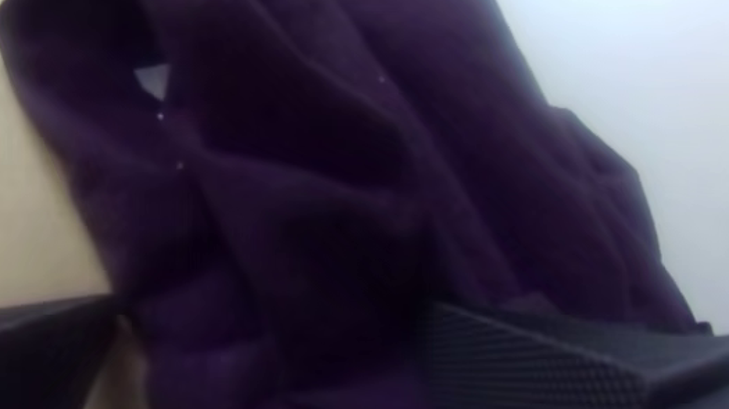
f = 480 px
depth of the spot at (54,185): 0.096 m
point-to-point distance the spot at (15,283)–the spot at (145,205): 0.036 m
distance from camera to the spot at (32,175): 0.093 m
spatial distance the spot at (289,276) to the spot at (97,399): 0.051 m
